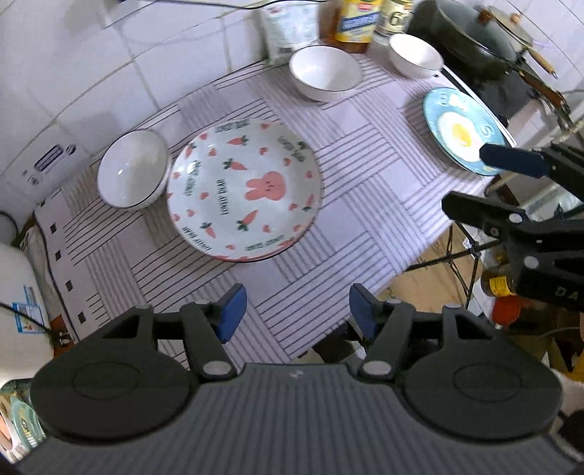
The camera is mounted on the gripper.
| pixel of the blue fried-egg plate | column 462, row 130 |
